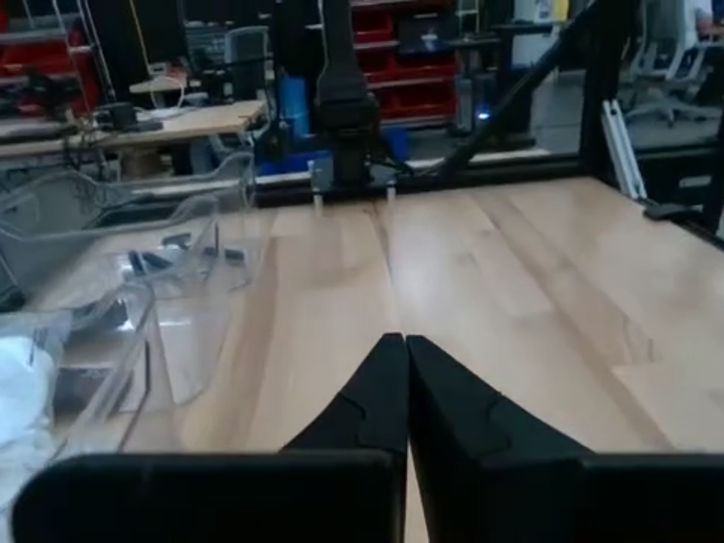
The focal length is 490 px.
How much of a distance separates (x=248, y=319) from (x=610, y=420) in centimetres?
30.1

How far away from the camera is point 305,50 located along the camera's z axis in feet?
14.158

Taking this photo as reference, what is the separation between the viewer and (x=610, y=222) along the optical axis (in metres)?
0.572

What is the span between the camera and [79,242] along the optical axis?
2.049 feet

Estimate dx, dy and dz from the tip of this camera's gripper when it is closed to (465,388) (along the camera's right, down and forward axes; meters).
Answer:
(0.006, -0.001, -0.032)

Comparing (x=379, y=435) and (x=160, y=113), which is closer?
(x=379, y=435)

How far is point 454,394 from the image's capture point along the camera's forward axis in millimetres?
76

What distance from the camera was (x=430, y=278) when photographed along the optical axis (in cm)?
48.5

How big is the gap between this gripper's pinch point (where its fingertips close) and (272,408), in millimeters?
249

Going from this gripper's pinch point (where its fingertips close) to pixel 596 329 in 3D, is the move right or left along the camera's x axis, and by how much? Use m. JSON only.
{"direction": "right", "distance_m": 0.176}

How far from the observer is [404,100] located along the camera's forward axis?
14.190ft

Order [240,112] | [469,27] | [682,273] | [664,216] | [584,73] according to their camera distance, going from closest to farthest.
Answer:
[682,273] < [664,216] < [584,73] < [240,112] < [469,27]

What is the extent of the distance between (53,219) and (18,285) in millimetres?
122

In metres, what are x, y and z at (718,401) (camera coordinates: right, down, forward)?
(0.226, 0.083, 0.305)

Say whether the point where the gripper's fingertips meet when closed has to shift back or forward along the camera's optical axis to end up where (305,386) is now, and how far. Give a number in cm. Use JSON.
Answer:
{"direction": "forward", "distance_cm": 24.3}

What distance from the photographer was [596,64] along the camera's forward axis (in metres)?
0.665

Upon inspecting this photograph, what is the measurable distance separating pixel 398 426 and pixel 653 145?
2.844ft

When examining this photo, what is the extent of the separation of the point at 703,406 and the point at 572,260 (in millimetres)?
214

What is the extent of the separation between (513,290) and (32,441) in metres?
0.378

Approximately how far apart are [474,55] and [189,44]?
8.295ft

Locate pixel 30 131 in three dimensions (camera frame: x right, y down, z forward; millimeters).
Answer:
(-1395, -588, 2042)

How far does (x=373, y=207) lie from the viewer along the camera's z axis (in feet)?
2.250

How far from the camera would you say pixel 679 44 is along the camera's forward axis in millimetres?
4065

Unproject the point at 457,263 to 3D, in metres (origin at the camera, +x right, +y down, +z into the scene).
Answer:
(0.100, -0.008, 0.512)

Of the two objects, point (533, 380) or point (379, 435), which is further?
point (533, 380)

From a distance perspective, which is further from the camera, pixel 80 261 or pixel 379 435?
pixel 80 261

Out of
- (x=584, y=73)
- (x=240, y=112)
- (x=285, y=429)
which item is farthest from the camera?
(x=240, y=112)
